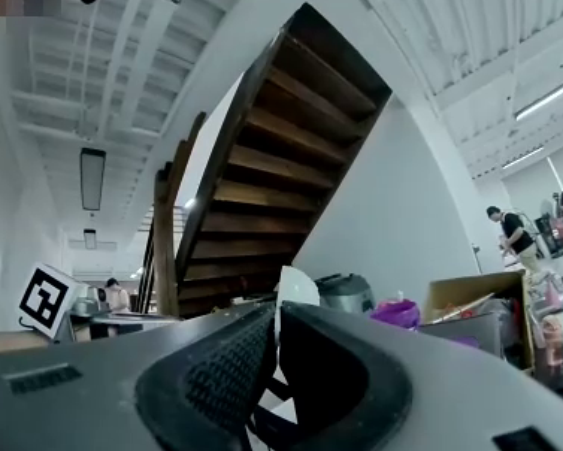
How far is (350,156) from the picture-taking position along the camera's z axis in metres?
2.007

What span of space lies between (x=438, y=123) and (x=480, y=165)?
2.958 metres

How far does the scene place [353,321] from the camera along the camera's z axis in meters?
0.088

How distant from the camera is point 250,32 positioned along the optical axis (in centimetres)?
91.1

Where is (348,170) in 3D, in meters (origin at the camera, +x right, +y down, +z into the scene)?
(0.653, -0.517, 2.079)

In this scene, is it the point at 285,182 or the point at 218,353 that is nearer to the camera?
the point at 218,353

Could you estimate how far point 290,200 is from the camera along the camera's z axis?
6.484 feet

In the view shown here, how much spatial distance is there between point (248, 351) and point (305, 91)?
1600mm

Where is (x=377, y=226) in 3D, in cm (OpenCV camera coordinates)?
(84.6, 2.0, 192.0)

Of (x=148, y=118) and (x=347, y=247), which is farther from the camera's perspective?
(x=347, y=247)

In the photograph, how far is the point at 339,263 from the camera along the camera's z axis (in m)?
2.167

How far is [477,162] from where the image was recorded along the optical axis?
3.591 meters

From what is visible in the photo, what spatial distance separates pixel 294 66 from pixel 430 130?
1.444 m

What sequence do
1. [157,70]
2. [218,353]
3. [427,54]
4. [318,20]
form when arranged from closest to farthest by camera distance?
[218,353] → [318,20] → [157,70] → [427,54]

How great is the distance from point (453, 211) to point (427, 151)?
1.734 feet

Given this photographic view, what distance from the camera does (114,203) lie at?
2.815 meters

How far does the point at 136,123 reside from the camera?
1420 mm

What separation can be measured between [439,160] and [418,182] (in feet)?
0.878

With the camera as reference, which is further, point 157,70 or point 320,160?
point 320,160

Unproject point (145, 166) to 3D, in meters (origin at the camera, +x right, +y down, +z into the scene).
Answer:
(-1.416, -0.582, 2.066)

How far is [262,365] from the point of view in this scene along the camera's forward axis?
103 millimetres

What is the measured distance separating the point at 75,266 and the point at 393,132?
18.545ft

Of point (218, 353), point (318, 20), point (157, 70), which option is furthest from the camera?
point (157, 70)
